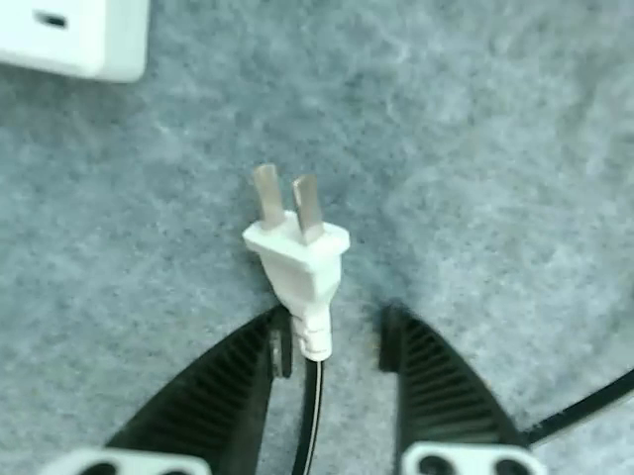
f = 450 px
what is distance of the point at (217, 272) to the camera It's 11.5 cm away.
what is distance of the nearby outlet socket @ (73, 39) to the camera It's 7.9 cm away.
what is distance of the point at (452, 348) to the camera It's 10.2 cm away.
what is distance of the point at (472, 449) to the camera It's 7.6 cm away.
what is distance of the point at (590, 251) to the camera It's 11.3 cm away.
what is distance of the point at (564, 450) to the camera It's 13.2 cm away.
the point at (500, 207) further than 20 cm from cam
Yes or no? No
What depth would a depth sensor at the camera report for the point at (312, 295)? About 10.0 cm from the camera.
